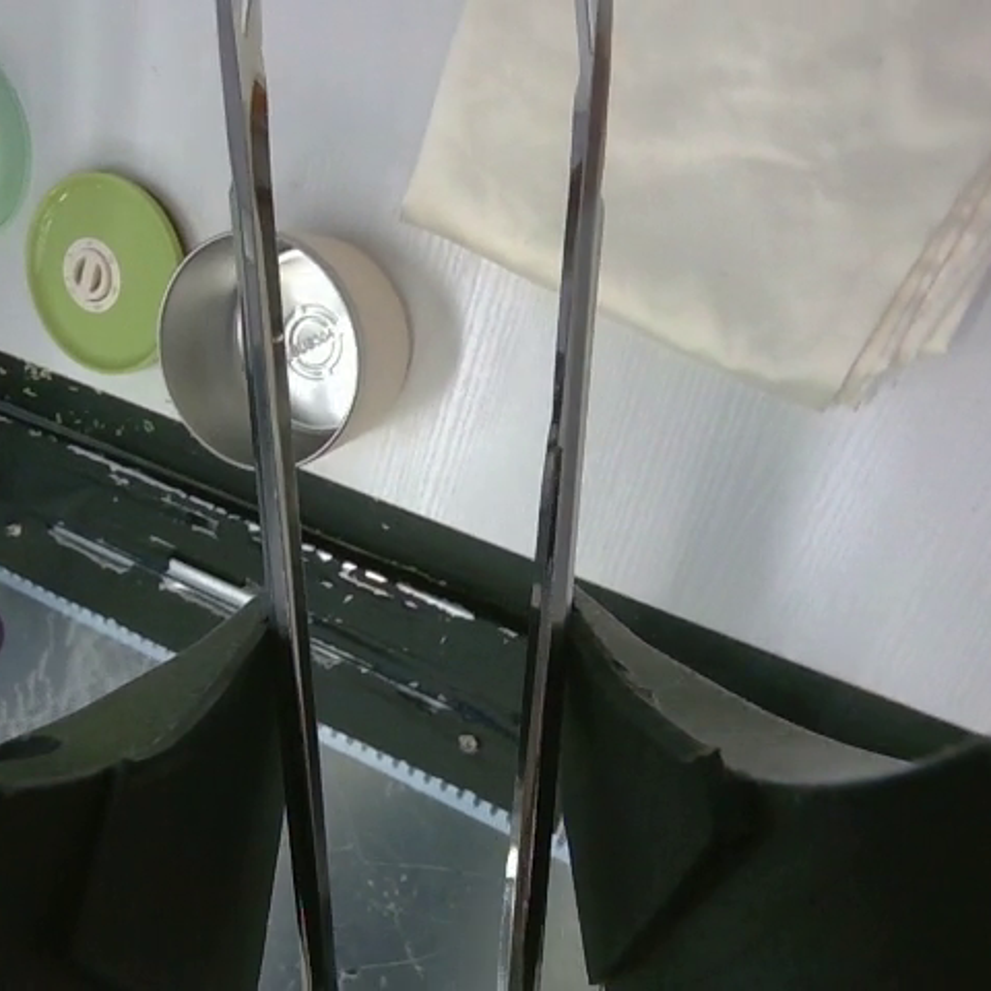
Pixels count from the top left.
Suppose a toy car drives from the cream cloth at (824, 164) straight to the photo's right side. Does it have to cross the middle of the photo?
no
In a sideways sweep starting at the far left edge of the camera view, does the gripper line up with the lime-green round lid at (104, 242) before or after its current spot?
before
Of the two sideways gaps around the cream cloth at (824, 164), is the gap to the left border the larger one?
yes
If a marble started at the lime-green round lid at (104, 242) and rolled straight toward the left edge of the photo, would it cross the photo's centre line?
no
